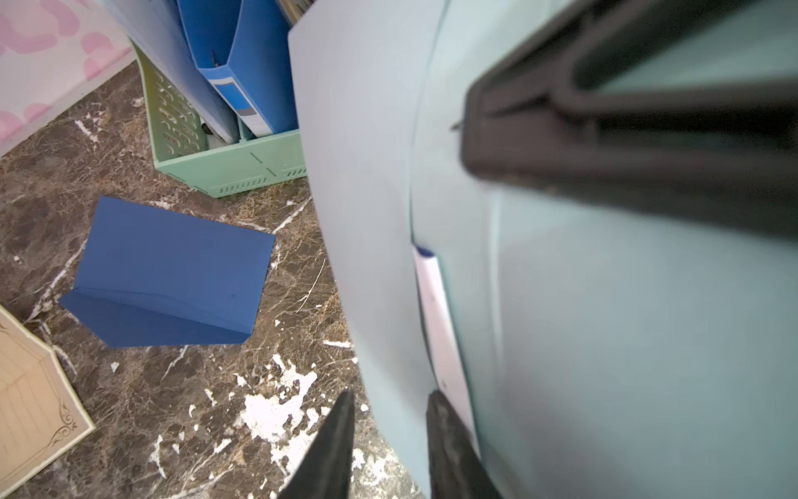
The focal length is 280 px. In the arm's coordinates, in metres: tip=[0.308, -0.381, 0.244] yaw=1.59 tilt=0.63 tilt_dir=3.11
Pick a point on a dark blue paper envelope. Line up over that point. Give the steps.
Dark blue paper envelope: at (170, 279)
Where the gripper would land: (383, 328)
Error right in the image ≈ -0.251 m
Error up in the image ≈ 0.054 m
Image right, in the arm's axes = (cos(yaw), sin(yaw)) = (cos(1.59), sin(1.59)) = (-0.019, 1.000)
Image up, in the arm's axes = (-sin(yaw), cos(yaw)) = (-1.000, -0.019)
Move = error right × image right + error up × image up = -0.251 × (-0.019, 1.000) + 0.054 × (-1.000, -0.019) = (-0.049, -0.252) m
Target = tip + move = (0.308, -0.381) + (-0.049, -0.252) = (0.259, -0.633) m
Length of the move = √((-0.049)² + (-0.252)²) = 0.257 m
Lined up to begin with (within 0.02 m)? 0.257 ≥ 0.02, so no
